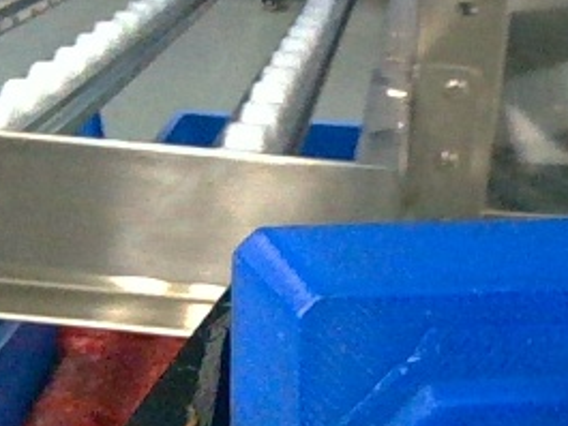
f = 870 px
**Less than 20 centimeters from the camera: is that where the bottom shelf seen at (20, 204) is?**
No

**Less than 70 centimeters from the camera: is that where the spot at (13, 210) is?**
Yes

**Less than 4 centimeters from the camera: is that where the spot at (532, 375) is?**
No

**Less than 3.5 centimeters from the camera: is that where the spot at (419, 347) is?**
No

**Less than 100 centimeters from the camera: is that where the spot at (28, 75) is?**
Yes

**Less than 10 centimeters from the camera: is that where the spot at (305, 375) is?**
Yes

